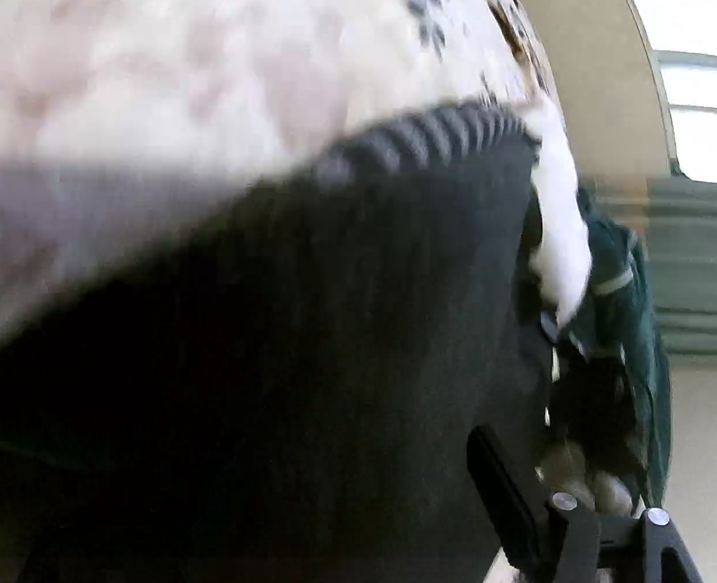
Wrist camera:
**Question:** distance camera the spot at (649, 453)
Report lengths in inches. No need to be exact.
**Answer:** 22 inches

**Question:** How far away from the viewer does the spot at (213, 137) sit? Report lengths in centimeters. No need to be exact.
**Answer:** 7 centimeters

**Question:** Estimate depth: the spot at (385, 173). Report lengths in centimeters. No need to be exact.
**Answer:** 12 centimeters

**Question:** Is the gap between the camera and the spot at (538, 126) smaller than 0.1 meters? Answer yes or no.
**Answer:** No

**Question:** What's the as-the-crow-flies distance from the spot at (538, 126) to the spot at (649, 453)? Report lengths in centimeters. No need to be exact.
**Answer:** 77 centimeters

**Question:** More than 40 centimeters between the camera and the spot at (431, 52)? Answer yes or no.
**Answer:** No

